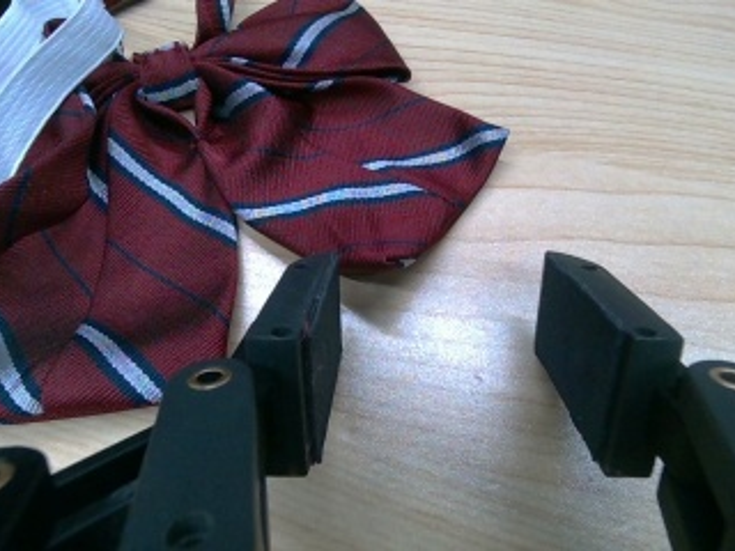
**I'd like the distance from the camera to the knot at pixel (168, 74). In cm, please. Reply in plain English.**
The knot at pixel (168, 74) lies at roughly 13.4 cm from the camera.

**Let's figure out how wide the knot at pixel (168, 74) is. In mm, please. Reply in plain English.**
In reality, the knot at pixel (168, 74) is 14 mm wide.

